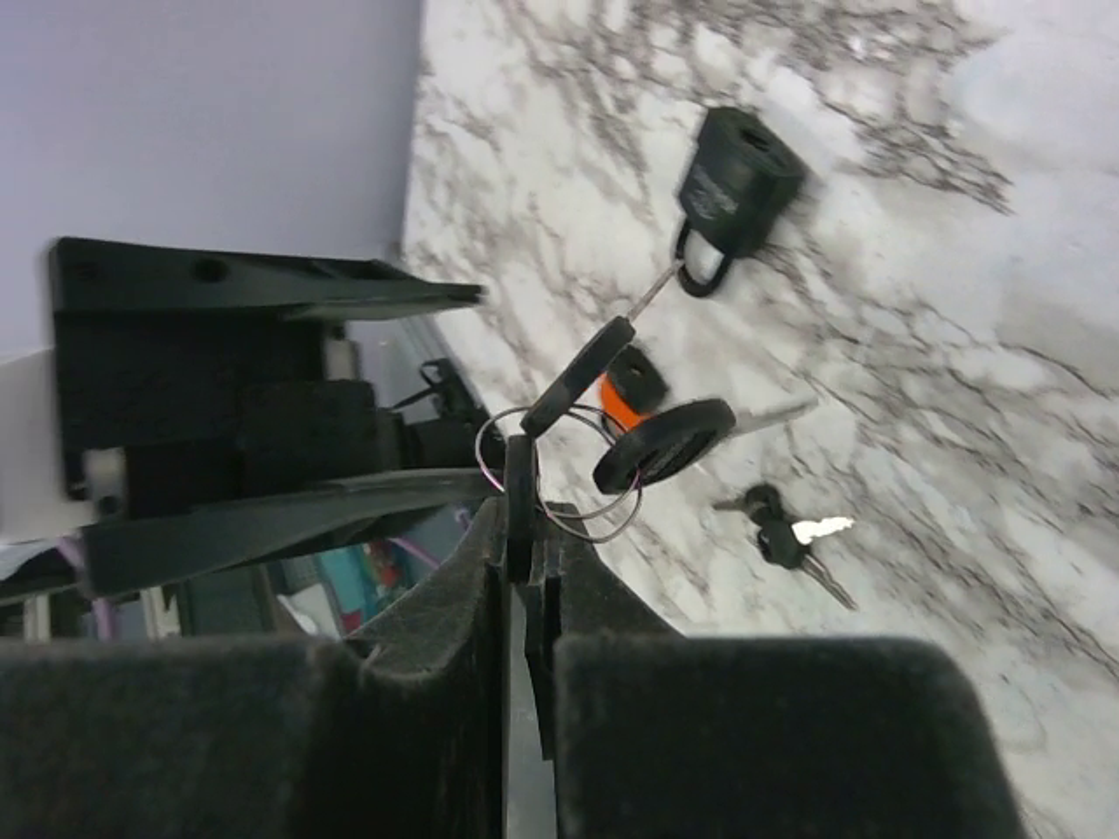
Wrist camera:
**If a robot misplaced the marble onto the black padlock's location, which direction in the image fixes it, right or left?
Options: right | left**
right

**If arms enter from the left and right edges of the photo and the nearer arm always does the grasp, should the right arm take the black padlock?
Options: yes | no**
yes

